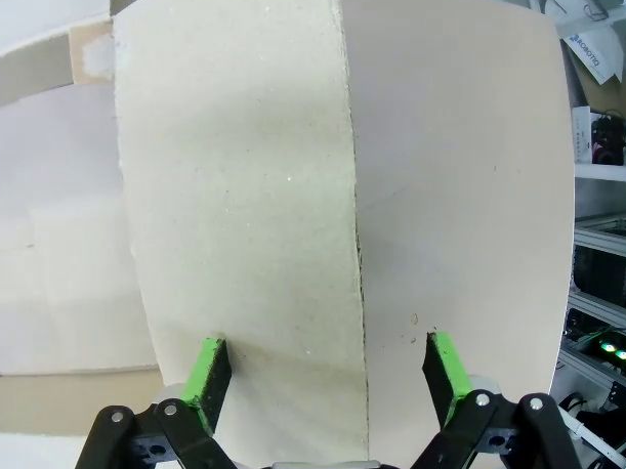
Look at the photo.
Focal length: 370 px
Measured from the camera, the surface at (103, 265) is 275 millimeters away.
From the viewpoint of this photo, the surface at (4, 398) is 241 millimeters away.
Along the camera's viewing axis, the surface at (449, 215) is 294 millimeters out.
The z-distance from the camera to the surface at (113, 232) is 272 millimeters.
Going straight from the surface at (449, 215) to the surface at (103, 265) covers 288 millimeters.
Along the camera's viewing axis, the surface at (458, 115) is 283 millimeters out.
